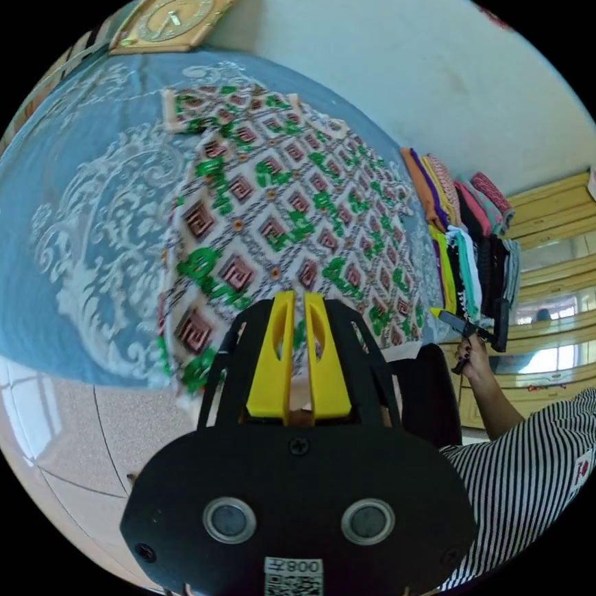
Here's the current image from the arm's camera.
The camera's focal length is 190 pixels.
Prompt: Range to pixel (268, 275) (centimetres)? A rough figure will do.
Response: Roughly 34 cm from the viewpoint.

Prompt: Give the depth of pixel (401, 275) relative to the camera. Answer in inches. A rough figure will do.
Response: 24 in.

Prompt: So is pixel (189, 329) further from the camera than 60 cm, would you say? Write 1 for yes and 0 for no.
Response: 0

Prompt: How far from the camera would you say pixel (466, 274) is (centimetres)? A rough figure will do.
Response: It's about 75 cm away.

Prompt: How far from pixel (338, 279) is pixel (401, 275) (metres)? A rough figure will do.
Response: ~0.31 m

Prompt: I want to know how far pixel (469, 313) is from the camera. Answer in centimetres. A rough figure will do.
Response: It's 72 cm away.

